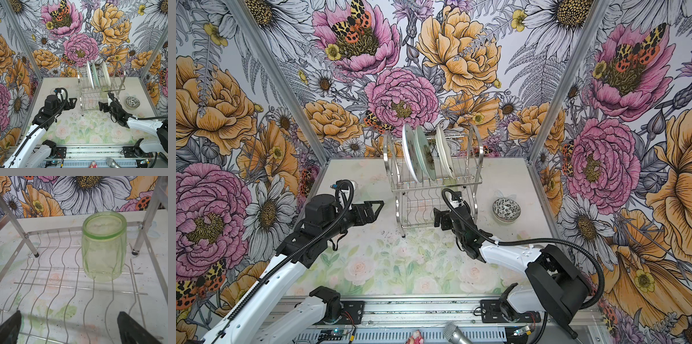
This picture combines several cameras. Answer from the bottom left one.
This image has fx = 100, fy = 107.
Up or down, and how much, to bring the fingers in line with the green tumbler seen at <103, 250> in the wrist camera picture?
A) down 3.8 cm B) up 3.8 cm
B
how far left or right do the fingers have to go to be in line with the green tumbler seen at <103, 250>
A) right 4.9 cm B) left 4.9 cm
A
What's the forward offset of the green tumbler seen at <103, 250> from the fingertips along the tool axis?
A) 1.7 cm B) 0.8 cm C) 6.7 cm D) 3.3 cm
C
